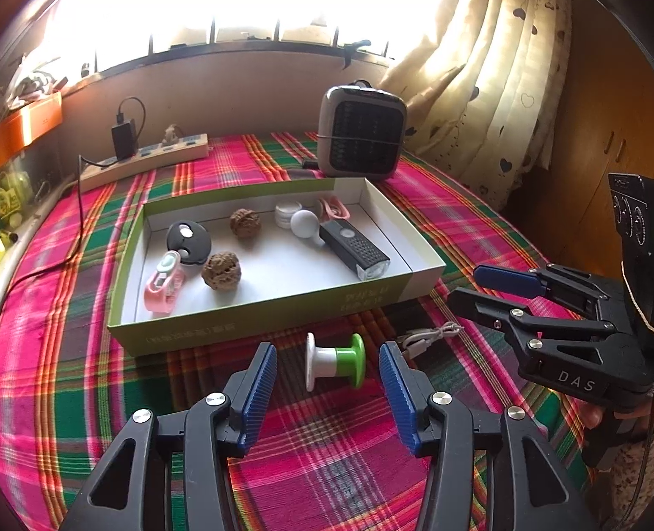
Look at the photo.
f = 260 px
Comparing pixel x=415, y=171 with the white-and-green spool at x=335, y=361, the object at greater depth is pixel x=415, y=171.
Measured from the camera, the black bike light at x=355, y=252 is 20.3 centimetres away.
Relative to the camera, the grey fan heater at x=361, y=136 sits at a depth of 30.8 centimetres.
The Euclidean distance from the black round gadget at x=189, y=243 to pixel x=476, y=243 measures 31.8 centimetres.
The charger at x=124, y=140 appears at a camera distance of 29.7 centimetres.
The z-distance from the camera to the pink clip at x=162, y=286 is 15.2 centimetres.
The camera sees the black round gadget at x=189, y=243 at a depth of 19.3 centimetres.
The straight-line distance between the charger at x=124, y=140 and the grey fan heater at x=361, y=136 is 38.1 centimetres.
